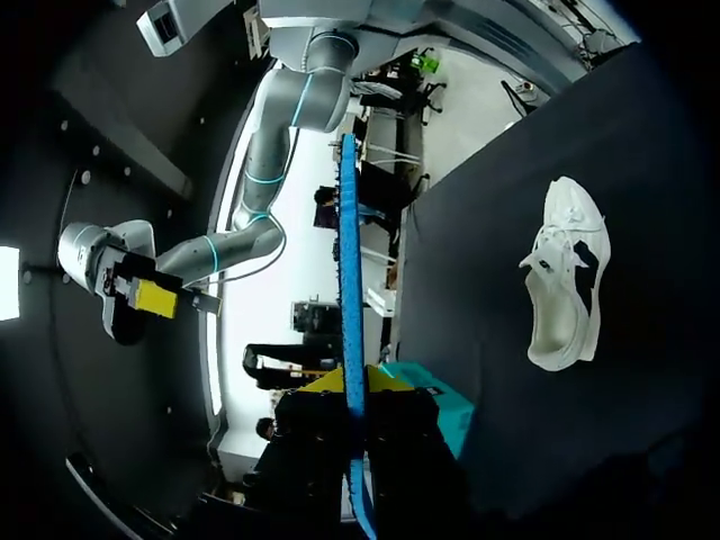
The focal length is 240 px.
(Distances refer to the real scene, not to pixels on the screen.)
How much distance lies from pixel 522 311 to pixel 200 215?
3.415 m

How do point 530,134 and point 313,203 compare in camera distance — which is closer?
point 530,134

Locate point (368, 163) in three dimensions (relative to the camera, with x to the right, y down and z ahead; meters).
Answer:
(0.102, -1.108, 2.168)

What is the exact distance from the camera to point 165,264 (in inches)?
14.81

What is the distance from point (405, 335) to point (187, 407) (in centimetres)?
350.0

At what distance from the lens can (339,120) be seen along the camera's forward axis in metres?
0.387

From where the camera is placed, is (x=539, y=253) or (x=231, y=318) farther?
(x=231, y=318)

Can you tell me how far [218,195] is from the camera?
2662 mm

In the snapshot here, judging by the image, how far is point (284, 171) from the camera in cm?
50.9

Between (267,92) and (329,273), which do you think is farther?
(329,273)

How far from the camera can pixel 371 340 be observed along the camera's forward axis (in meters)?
3.353

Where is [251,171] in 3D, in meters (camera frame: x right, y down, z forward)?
(-0.247, -0.241, 0.473)

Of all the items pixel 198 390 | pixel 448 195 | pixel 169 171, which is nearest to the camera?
pixel 448 195

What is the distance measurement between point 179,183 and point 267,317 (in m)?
2.144

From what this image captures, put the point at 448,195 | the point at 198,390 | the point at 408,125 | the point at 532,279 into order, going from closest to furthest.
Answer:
the point at 532,279 → the point at 448,195 → the point at 198,390 → the point at 408,125

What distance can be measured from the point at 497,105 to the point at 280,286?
319.7 cm

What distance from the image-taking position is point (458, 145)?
1881 millimetres

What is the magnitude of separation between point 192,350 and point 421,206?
326.6 cm

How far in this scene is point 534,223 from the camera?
353 millimetres

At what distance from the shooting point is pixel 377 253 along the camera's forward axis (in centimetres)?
298.9

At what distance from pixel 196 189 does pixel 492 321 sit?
354.3 centimetres

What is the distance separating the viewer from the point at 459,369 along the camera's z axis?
55.1cm

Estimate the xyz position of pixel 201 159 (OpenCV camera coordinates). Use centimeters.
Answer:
(-225.6, -168.6, 258.5)
